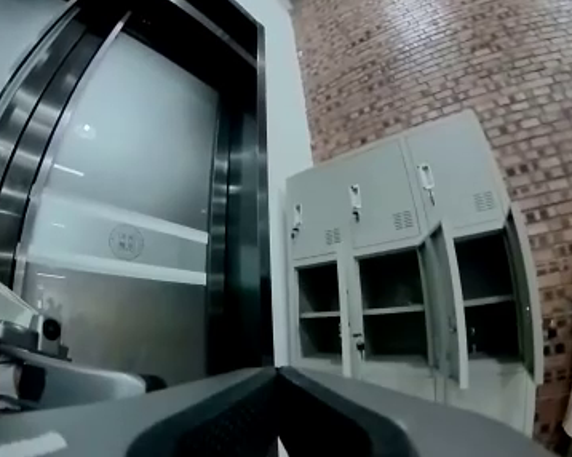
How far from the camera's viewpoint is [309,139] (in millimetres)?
1870

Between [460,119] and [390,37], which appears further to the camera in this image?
[390,37]

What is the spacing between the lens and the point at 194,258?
0.999 meters

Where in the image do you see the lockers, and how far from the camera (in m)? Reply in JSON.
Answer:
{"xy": [408, 270], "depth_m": 0.938}

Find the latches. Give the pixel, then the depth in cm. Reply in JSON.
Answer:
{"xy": [355, 203], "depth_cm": 101.1}

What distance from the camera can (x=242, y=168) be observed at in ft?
4.065

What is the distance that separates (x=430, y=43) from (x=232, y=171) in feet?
5.994

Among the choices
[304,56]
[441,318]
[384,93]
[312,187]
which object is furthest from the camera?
[304,56]

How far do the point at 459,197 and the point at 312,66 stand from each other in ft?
6.841

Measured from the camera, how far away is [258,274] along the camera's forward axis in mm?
989

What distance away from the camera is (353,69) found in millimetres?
1847

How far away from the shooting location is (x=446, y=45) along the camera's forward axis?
139.5cm

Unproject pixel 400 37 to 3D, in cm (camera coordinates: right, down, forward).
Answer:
(96.4, -162.7, 165.6)

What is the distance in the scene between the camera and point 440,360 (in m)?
0.587

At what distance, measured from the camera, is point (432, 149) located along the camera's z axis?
87.4 cm

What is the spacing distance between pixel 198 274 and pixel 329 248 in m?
0.577

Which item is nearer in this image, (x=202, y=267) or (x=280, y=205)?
(x=202, y=267)

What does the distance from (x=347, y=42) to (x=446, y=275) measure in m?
2.396

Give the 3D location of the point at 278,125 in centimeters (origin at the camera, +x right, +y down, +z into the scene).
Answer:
(-4.5, -66.9, 150.8)
